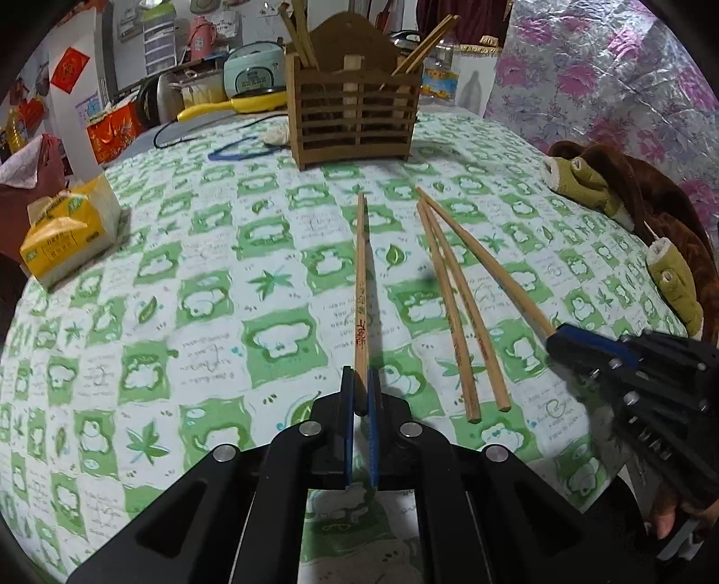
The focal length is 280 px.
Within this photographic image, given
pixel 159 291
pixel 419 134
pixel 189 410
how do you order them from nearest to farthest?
pixel 189 410 < pixel 159 291 < pixel 419 134

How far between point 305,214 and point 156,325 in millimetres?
148

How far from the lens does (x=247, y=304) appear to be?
0.542 feet

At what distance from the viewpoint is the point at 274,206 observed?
22.9 centimetres

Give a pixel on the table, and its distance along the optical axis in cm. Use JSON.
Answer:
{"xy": [189, 315], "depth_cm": 15.6}

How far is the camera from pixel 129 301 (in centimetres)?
15.7

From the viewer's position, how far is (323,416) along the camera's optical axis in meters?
0.088

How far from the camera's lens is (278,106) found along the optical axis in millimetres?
496

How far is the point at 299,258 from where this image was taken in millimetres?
192

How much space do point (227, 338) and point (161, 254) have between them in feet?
0.383

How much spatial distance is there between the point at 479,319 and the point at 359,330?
0.081m

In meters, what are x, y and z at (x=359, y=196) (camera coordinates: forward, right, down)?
(0.245, -0.002, -0.103)

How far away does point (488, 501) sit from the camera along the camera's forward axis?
0.168 feet

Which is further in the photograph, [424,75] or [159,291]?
[424,75]

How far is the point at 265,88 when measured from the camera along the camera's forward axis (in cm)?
51.3

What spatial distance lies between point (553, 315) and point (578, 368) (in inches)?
2.69

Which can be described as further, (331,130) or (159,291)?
(331,130)

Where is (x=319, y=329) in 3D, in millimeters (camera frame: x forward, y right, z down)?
(158, -24, 14)
